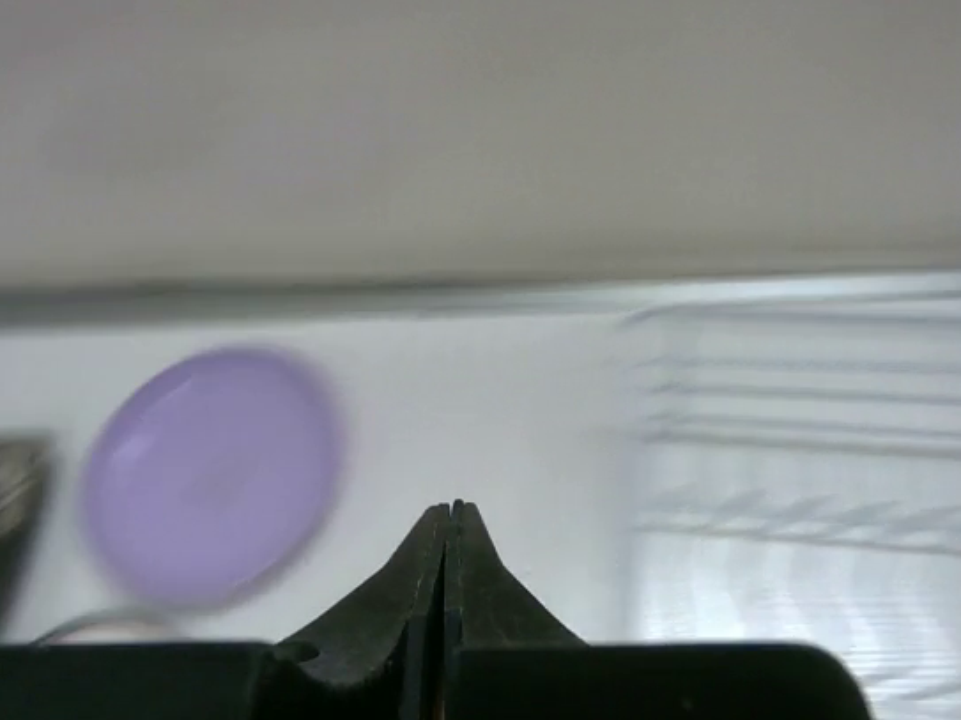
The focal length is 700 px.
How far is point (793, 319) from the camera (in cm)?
49.6
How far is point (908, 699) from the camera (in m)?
0.369
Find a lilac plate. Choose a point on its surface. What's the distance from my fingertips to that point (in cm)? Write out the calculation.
Where the fingertips would meet: pixel (453, 520), depth ≈ 14.9 cm
Lilac plate: pixel (213, 469), depth ≈ 51.5 cm
Ahead = object depth - fingertip depth = 51.5 - 14.9 = 36.6 cm
Right of the fingertips ≈ -19.0 cm
Down from the fingertips ≈ 1.0 cm
Distance = sqrt(ahead^2 + right^2 + down^2) = sqrt(36.6^2 + (-19.0)^2 + 1.0^2) = 41.2 cm
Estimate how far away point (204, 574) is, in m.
0.475
